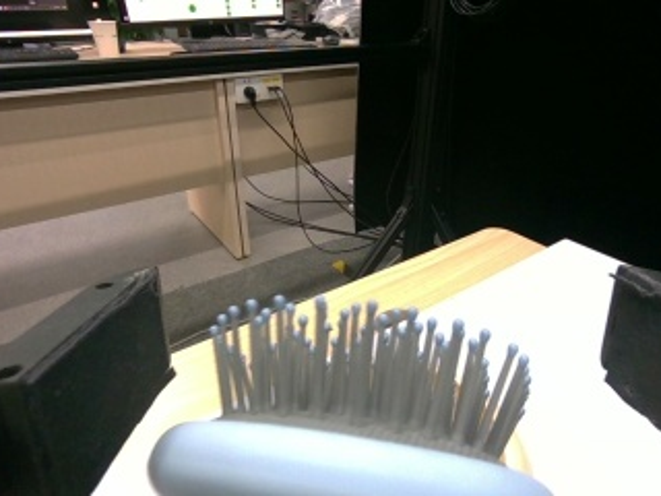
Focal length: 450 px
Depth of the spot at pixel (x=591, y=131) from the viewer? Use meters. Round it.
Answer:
1.0 m.
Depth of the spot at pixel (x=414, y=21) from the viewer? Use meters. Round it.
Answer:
1.3 m.
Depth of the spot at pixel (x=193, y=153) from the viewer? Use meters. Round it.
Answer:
1.5 m.
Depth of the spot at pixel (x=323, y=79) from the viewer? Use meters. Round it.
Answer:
1.7 m.
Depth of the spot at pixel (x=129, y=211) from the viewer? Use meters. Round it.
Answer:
2.2 m.
